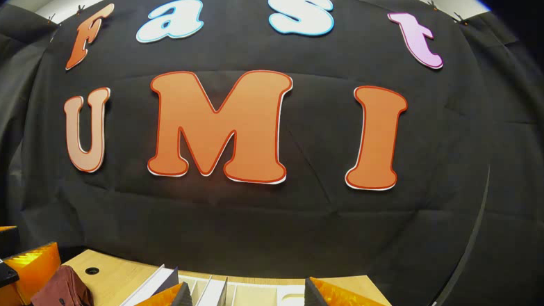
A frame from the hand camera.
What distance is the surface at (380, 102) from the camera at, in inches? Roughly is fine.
22 in
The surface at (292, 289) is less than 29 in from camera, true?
yes
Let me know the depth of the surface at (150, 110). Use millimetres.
515 mm
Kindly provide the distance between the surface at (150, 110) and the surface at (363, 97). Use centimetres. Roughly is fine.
56 cm
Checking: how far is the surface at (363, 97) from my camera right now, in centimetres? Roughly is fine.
55 cm
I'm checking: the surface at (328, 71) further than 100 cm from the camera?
no
